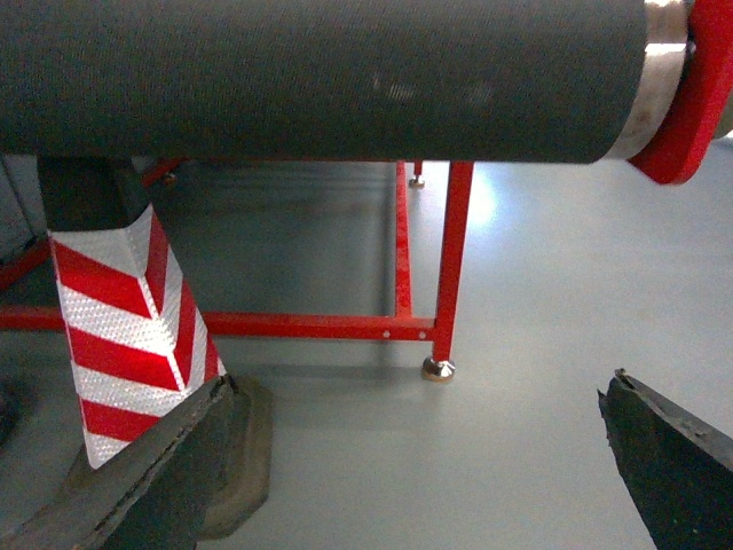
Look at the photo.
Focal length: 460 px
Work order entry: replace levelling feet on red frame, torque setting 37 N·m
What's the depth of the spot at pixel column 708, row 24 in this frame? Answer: The camera is 21.0 cm from the spot at pixel column 708, row 24.
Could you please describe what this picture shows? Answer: A large dark roller-like cylinder with a red end piece runs across the top of the view, with a red metal frame and a red-and-white striped post below it on a grey floor, and two dark gripper fingers at the lower edges.
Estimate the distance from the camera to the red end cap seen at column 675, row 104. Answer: About 22.8 cm.
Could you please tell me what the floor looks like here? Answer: The floor is smooth, plain and grey, with a slight sheen.
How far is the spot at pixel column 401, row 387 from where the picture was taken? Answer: Approximately 108.4 cm.
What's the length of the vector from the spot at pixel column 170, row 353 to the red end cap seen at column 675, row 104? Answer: Roughly 69.2 cm in a straight line.
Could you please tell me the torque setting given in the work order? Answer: The torque setting given is 37 N·m.
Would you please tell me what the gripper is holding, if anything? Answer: Nothing; its fingers are open.
